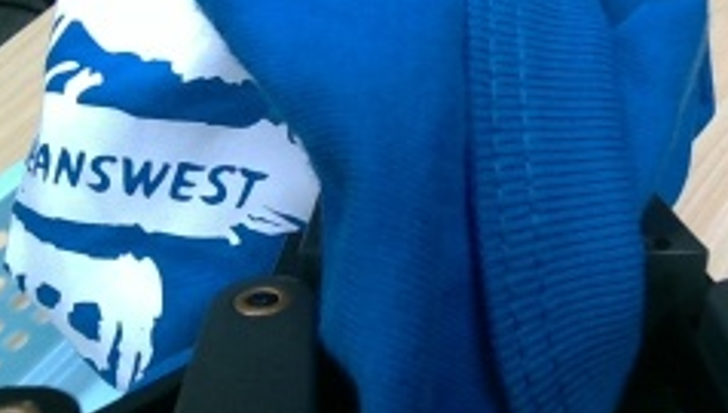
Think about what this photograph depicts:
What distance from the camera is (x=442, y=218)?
0.070 metres

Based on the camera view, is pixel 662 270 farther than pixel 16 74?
No

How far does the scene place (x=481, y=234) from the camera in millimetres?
69

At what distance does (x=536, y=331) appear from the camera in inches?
2.76

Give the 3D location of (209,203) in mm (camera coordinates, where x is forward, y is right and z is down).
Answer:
(101, -23, -1)

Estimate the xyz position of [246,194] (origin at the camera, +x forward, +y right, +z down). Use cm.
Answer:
(10.1, -1.7, -0.2)

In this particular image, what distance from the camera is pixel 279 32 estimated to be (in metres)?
0.073

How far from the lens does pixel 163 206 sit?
0.331 ft

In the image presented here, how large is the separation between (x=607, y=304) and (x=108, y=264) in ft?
0.235

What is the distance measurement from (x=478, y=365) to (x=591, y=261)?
0.017 metres

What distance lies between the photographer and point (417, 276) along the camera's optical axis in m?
0.068

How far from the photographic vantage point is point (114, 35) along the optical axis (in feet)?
0.328

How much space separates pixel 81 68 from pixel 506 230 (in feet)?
0.222

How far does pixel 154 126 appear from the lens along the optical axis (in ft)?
0.323

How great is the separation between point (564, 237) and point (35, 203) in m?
0.078

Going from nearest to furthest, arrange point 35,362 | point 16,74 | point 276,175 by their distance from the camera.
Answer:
point 276,175, point 35,362, point 16,74

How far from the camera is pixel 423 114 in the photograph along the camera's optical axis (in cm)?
7.0

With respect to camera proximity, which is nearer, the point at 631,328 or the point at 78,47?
the point at 631,328

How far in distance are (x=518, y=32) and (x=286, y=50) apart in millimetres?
26

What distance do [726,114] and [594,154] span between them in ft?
0.889

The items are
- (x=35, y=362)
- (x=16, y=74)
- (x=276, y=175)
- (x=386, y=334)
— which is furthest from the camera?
(x=16, y=74)

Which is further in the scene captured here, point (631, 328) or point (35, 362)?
point (35, 362)

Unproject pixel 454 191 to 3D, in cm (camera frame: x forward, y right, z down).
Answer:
(7.0, 1.0, -0.2)
